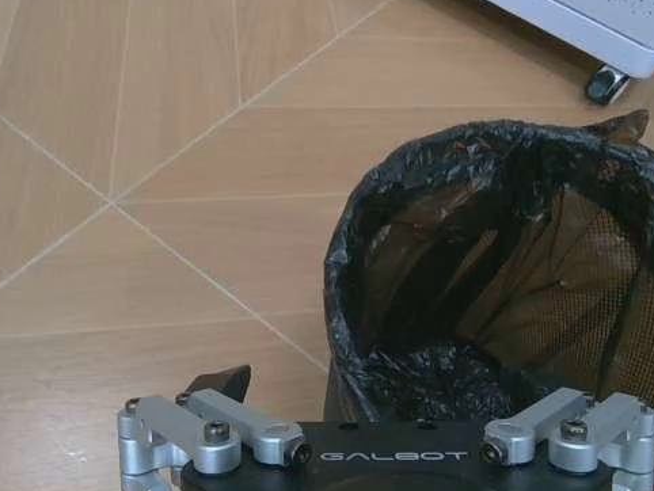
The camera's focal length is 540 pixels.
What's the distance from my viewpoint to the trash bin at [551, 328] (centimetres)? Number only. 40.7
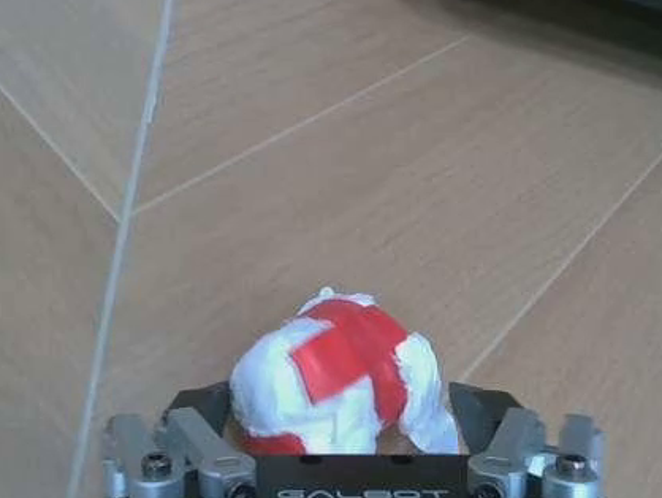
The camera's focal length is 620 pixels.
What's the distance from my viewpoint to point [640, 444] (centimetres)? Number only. 26.8
